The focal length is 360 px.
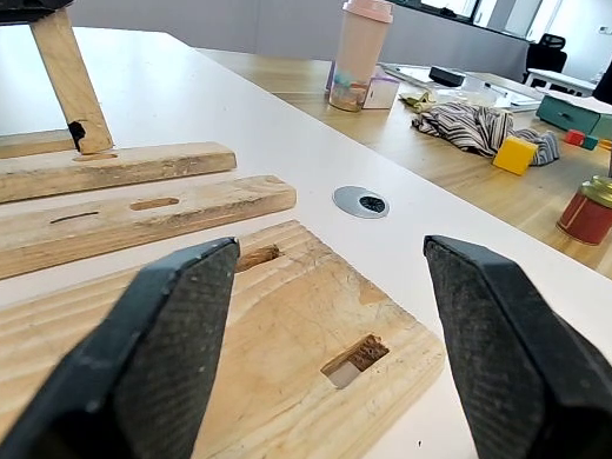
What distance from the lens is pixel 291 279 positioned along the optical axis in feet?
0.654

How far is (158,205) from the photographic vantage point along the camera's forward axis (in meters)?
0.270

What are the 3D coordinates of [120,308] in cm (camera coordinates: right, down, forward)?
(-3.2, 1.4, 6.4)

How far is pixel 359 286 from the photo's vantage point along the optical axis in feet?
0.669

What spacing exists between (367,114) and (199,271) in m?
0.648

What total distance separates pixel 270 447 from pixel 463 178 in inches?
17.55

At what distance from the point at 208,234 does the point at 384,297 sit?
0.455ft

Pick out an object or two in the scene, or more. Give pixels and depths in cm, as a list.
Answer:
- yellow block (516, 153): 52.2 cm

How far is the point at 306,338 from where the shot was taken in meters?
0.167

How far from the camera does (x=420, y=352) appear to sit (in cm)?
17.4

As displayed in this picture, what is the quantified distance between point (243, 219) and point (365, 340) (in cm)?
15.7

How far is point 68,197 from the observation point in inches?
10.88

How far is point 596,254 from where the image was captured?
0.366 meters

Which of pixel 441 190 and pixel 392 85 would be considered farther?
pixel 392 85

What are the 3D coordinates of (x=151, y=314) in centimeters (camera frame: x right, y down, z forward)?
(-2.6, 1.5, 6.2)

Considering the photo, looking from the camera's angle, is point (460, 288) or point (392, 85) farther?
point (392, 85)

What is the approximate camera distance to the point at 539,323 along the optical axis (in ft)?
0.186

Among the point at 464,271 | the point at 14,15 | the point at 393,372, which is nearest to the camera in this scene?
the point at 464,271
